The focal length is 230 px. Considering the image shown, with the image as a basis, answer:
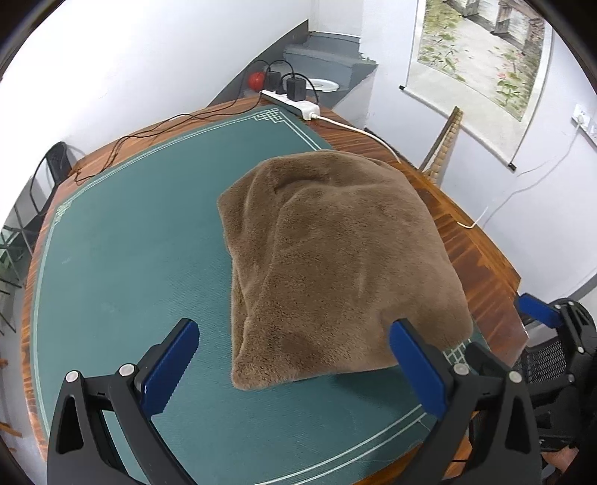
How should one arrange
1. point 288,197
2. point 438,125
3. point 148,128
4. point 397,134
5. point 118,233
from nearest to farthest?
point 288,197 < point 118,233 < point 148,128 < point 438,125 < point 397,134

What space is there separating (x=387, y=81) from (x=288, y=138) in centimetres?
121.5

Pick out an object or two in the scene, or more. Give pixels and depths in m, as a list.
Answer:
- green mat (123,254): 0.318 m
- fleece (336,261): 0.218 m
- power strip (291,103): 0.548 m

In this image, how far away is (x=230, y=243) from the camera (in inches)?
9.49

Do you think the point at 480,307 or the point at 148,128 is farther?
the point at 148,128

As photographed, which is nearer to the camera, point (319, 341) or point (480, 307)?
point (319, 341)

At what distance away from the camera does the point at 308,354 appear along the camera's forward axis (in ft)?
0.609

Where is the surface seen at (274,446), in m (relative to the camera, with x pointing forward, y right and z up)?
(0.184, -0.022, -0.210)

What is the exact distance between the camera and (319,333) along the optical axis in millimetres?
191

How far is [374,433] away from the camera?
18.8 centimetres

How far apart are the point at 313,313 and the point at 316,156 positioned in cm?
20.0

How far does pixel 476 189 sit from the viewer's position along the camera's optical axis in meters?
0.909

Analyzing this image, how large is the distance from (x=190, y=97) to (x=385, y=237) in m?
2.061

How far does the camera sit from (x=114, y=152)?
53.7 cm

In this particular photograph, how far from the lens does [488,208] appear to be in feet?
2.870

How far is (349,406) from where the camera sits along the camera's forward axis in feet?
0.685

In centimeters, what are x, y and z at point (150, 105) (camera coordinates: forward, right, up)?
(133.0, -119.3, 123.1)

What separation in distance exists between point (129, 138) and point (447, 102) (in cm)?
146.8
